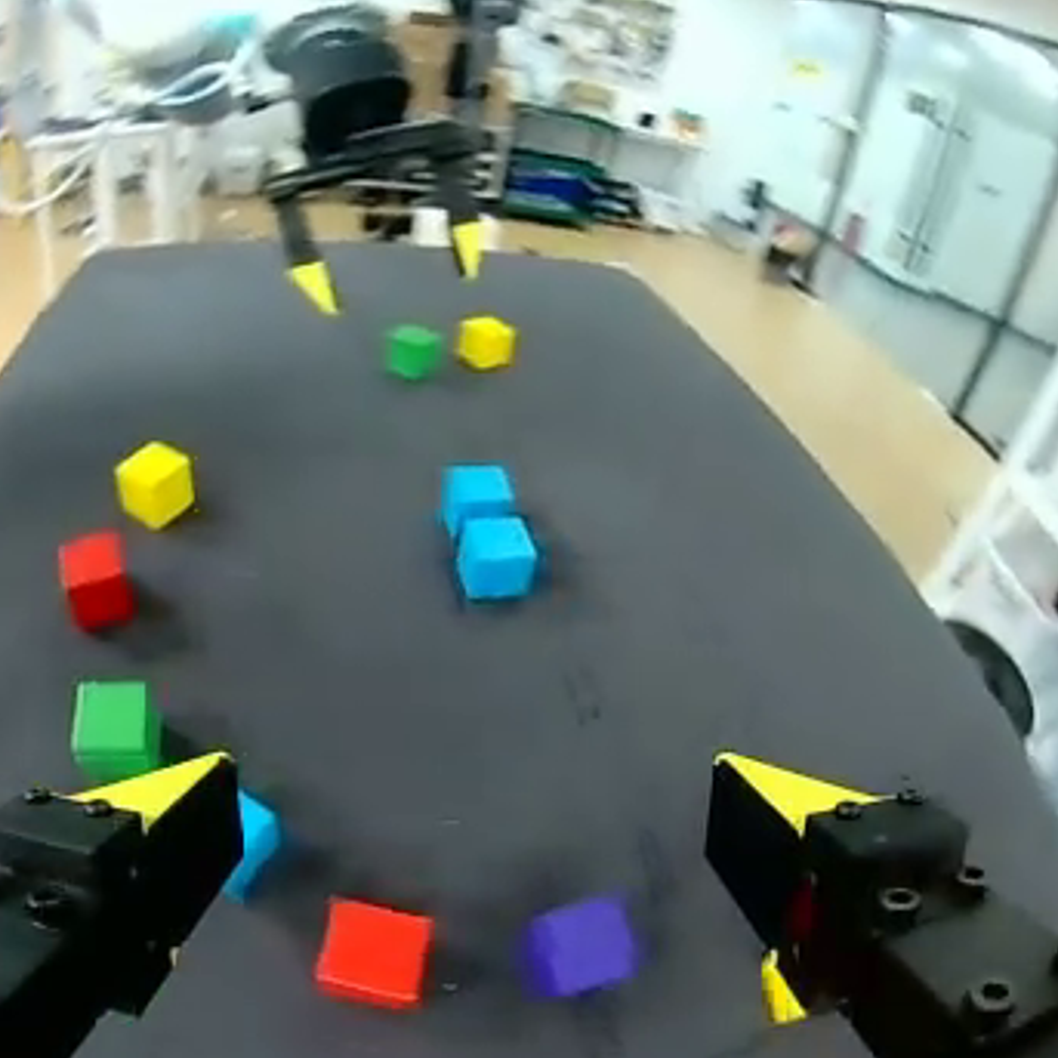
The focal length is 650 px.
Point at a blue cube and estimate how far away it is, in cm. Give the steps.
Position in the image: (495, 550)
Endpoints: (498, 516), (498, 599)
Apparent span = 599 - 516 = 83 px
Physical span ≈ 4.2 cm
Distance from the camera = focal length * physical span / apparent span = 650 * 4.2 / 83 = 32.9 cm
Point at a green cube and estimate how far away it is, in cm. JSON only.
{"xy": [118, 729], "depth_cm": 20.4}
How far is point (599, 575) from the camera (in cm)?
35.9
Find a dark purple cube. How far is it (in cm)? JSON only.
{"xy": [578, 945], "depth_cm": 18.0}
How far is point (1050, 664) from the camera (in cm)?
107.1
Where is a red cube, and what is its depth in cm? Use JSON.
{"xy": [97, 587], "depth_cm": 25.3}
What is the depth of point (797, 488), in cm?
47.2
